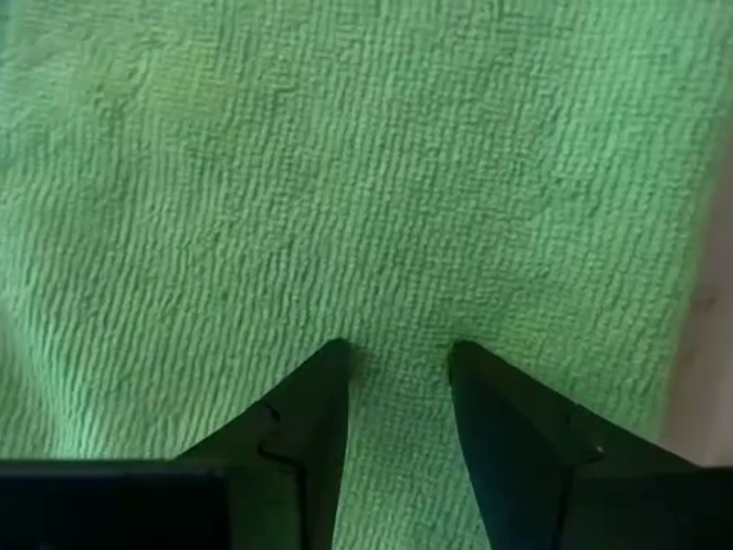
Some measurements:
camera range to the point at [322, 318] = 10.5 centimetres
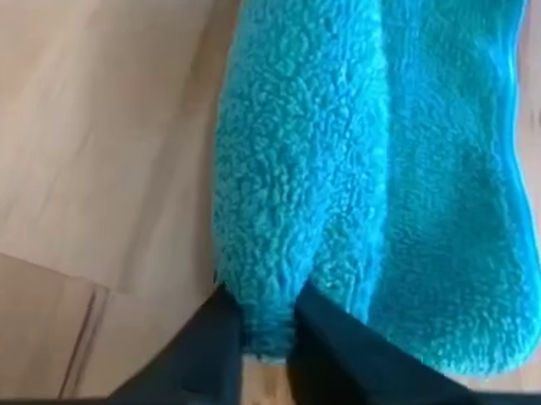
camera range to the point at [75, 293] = 9.0 centimetres
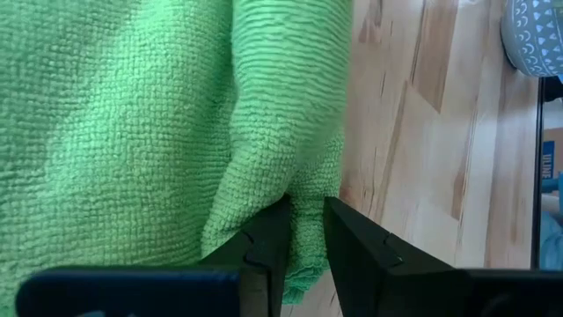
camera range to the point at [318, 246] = 10.0 centimetres
